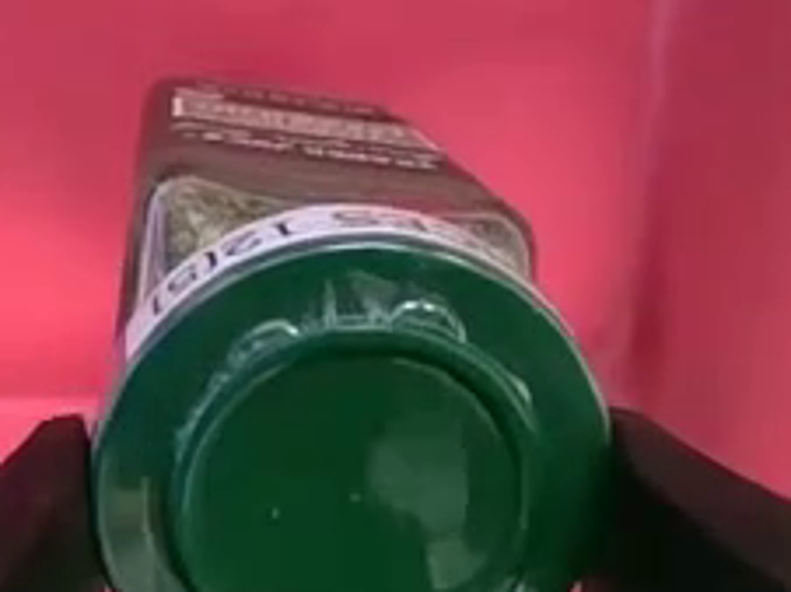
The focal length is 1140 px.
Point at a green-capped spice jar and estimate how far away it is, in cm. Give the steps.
Location: (351, 460)
Endpoints: (115, 376), (610, 452)
Apparent size = √((610 − 115)² + (452 − 376)²) = 501 px
True size ≈ 4.1 cm
Distance = focal length × true size / apparent size = 1140 × 4.1 / 501 = 9.3 cm
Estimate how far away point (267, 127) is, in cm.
14.7
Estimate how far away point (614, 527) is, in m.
0.092
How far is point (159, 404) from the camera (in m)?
0.094
